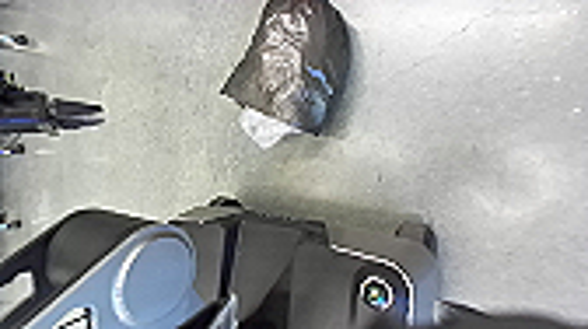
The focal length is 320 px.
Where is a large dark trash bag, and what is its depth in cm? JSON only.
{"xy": [285, 82], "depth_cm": 73.5}
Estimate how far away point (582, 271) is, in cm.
60.7
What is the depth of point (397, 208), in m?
0.781
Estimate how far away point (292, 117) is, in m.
0.745
